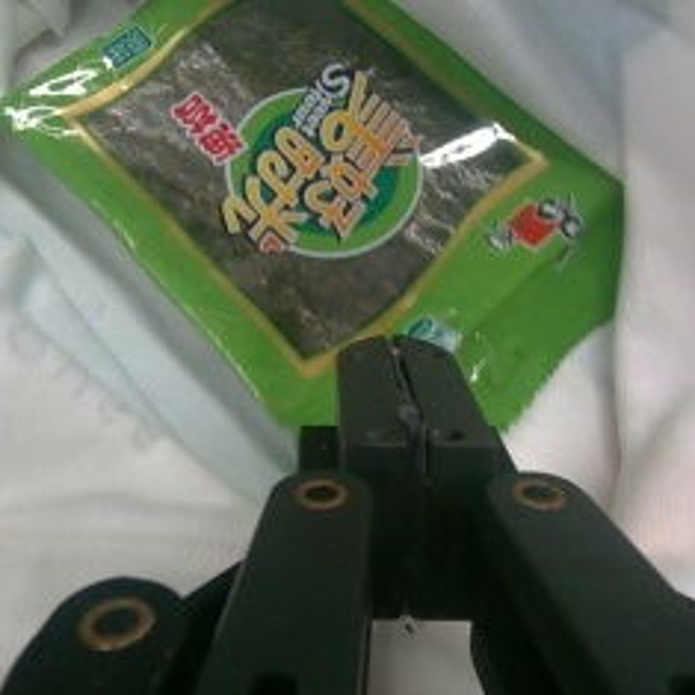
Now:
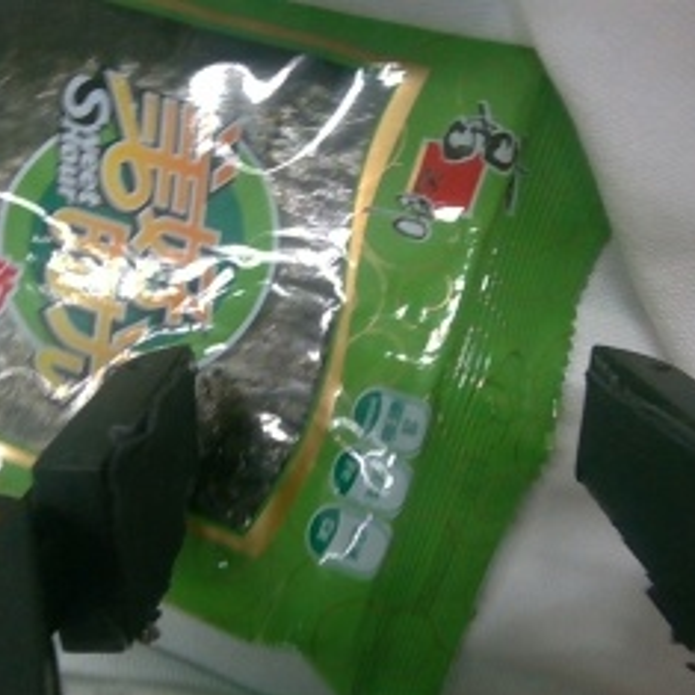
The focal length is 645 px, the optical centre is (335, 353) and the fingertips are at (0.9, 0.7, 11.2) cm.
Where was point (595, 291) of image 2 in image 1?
[581, 355]
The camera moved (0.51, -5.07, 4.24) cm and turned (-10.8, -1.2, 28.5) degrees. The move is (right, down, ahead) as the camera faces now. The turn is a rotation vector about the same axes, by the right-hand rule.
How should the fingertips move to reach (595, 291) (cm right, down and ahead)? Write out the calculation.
Same point in image 1: (581, 355)
Lens distortion: small
Without the rotation = (581, 355) rotated by (10.8, 1.2, -28.5) degrees = (544, 109)
Disparity in y = 109 - 291 = -182 px
Pixels from centre = 109 - 353 = -244 px
Depth = (focal length * move down - pixels from centre * move ahead) / disparity = (645 * (-5.07) - (-244) * 4.24) / (-182) = (-3270.15 - (-1034.56)) / (-182) = -2235.59 / (-182) = 12.3 cm
Right of the camera = (x - centre x) * depth / focal length = (595 - 335) * 12.3 / 645 = 5.0 cm
Down from the camera = (y - centre y) * depth / focal length = (291 - 353) * 12.3 / 645 = -1.2 cm
Offset = (right, down, depth) - fingertips = (5.0, -1.2, 12.3) - (0.9, 0.7, 11.2) = (4.1, -1.9, 1.1) cm
Between the fingers? no
